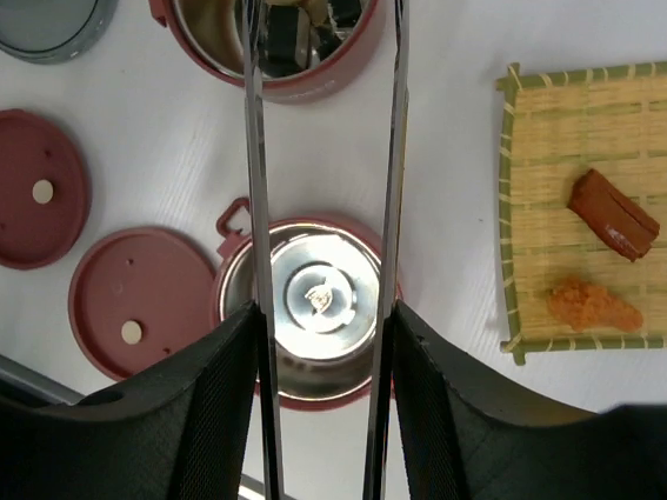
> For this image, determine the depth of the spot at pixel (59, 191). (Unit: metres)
Approx. 0.412 metres
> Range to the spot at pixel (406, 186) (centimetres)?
Approx. 37.3 centimetres
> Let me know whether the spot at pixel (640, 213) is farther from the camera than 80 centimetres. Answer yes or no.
No
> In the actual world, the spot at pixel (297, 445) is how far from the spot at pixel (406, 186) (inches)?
Approx. 9.8 inches
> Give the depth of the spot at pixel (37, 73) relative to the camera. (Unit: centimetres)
Approx. 40.9 centimetres
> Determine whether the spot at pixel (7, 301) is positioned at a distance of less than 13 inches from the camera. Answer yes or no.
No
